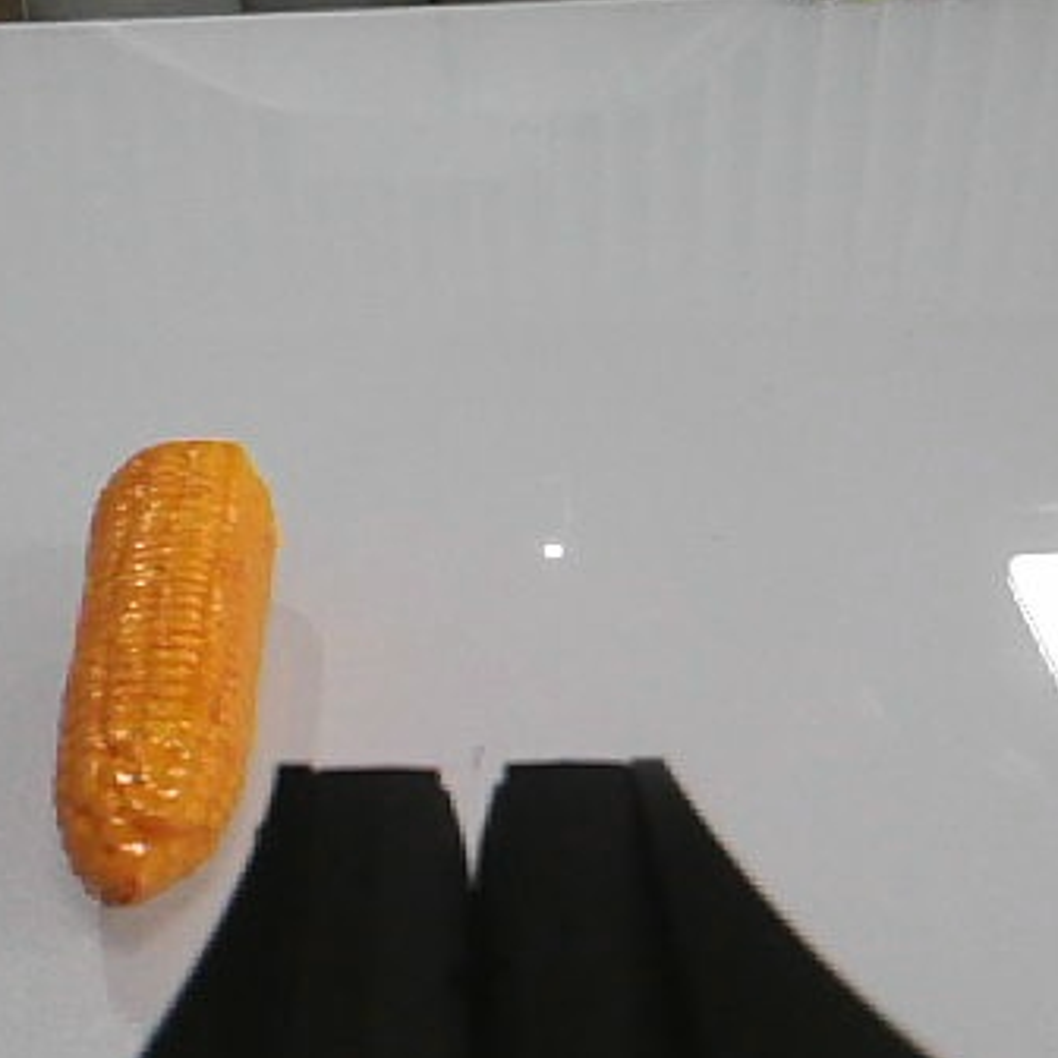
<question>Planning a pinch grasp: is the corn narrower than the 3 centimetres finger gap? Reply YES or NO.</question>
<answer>NO</answer>
